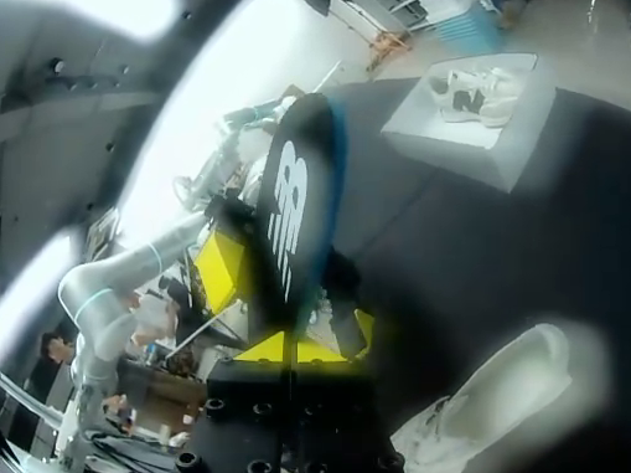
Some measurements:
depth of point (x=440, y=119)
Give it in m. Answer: 0.59 m
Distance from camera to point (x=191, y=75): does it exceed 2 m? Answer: yes
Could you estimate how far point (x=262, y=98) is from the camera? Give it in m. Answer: 3.89 m
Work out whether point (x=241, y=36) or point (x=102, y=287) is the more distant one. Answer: point (x=241, y=36)
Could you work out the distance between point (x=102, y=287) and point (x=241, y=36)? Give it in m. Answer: 4.58 m
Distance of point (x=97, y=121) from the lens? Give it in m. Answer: 2.79 m
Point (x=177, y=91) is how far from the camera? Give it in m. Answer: 3.53 m
